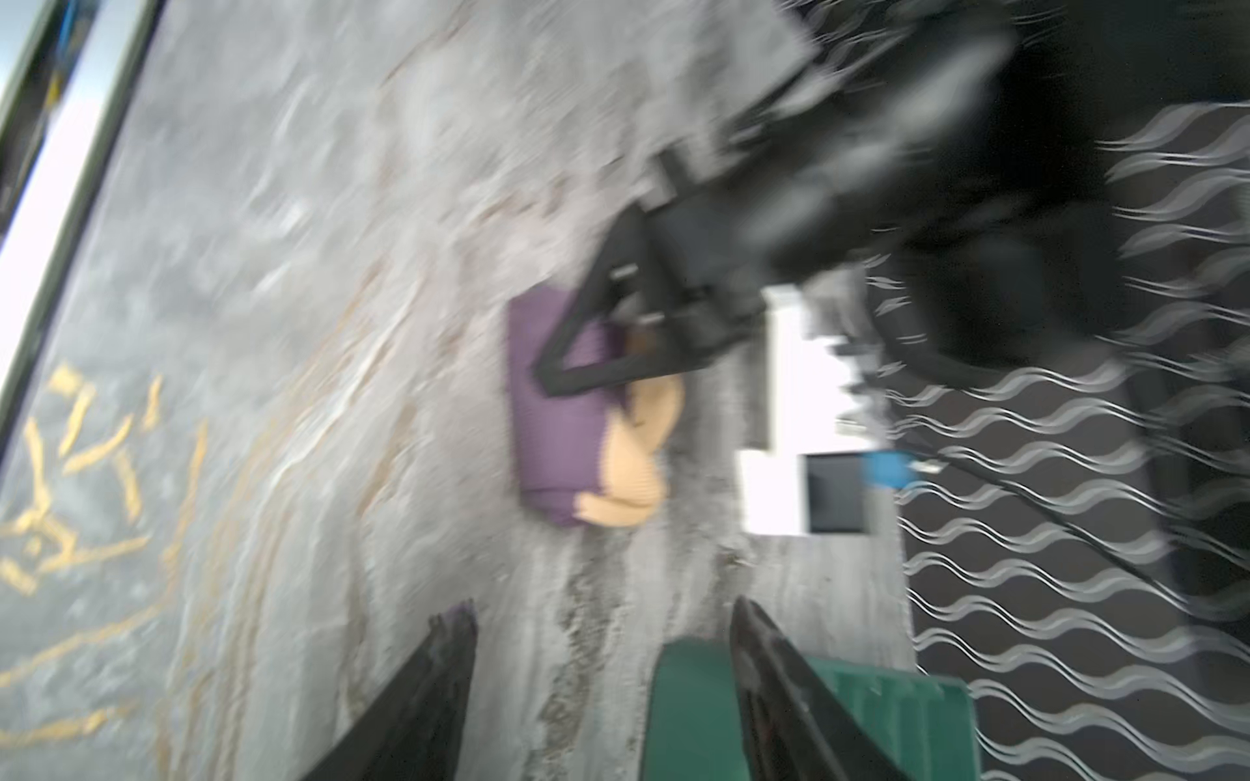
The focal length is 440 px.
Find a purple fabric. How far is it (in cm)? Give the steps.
Location: (557, 427)
Edges: (511, 408), (612, 398)
Size in the image = √((612 − 511)² + (408 − 398)²) = 101 px
True size ≈ 4.7 cm
Distance from the camera = focal length × true size / size in the image = 440 × 4.7 / 101 = 20.5 cm
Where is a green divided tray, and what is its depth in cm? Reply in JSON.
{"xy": [913, 711], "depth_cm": 31.4}
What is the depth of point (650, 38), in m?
0.355
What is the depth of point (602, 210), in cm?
28.3
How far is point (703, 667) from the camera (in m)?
0.224
